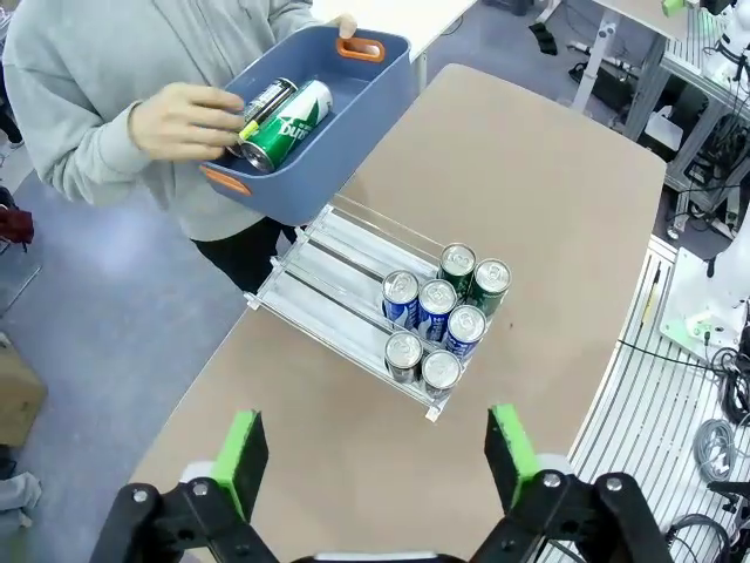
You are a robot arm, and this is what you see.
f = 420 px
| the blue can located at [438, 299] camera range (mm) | 563 |
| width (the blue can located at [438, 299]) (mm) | 44 |
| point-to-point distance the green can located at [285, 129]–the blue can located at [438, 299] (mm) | 296 |
